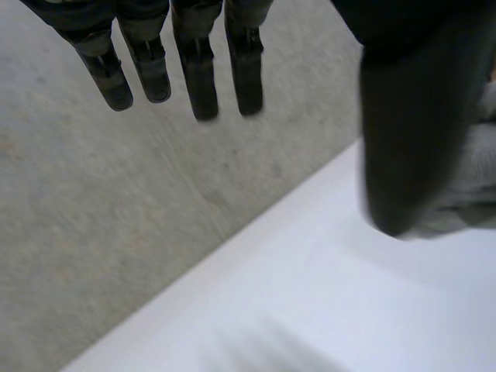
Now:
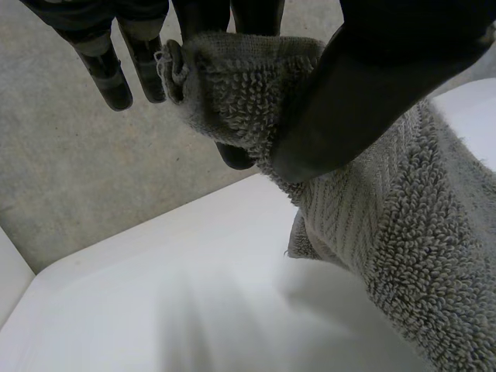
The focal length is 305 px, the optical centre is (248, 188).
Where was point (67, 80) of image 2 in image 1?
out of view
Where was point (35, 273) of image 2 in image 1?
out of view
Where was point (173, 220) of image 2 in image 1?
[127, 331]
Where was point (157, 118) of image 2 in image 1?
[92, 226]
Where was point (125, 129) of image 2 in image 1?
[60, 246]
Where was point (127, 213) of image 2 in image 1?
[76, 337]
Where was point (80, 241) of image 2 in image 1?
out of view
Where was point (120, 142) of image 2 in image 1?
[56, 261]
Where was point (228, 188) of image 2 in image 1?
[182, 279]
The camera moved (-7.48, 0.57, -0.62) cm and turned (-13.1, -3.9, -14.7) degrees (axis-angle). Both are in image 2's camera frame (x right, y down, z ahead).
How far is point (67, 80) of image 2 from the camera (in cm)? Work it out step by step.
In image 1: out of view, so can't triangulate
Estimated depth ≈ 56.2 cm
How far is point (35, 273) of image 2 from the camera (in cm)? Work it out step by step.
In image 1: out of view, so can't triangulate
Estimated depth ≈ 62.8 cm
